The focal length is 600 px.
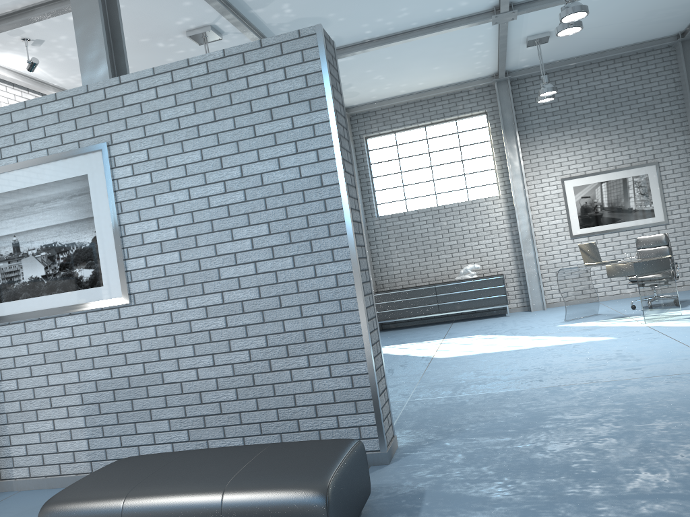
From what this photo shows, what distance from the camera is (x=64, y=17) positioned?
5884 millimetres

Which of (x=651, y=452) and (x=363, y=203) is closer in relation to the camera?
(x=651, y=452)

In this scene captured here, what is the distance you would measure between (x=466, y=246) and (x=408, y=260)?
1.05 m

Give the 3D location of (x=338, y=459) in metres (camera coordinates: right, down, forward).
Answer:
(-0.03, 0.82, 2.44)

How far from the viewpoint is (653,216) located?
31.5ft

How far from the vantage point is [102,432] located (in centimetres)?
376

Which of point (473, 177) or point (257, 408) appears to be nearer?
point (257, 408)

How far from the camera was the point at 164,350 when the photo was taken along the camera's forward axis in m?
3.64

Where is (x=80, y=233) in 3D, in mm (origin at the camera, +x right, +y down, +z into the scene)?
(-1663, -155, 3758)

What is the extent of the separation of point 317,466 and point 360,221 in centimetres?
164

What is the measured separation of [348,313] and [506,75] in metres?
7.87

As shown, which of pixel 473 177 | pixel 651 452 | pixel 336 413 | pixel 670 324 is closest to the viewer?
pixel 651 452

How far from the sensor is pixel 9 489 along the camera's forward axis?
3.92 metres

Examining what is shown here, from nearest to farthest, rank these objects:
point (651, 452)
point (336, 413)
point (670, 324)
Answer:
point (651, 452) < point (336, 413) < point (670, 324)

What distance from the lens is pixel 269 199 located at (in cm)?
346

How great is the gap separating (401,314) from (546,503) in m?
7.61

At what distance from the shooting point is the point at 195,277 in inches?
141

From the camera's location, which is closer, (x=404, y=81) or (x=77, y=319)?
(x=77, y=319)

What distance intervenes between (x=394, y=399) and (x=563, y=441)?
1.85 metres

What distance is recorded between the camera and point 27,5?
557cm

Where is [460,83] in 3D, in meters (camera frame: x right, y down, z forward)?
(1.96, -2.97, 10.14)

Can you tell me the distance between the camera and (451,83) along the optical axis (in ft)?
33.1

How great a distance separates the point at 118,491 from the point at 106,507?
0.08 m
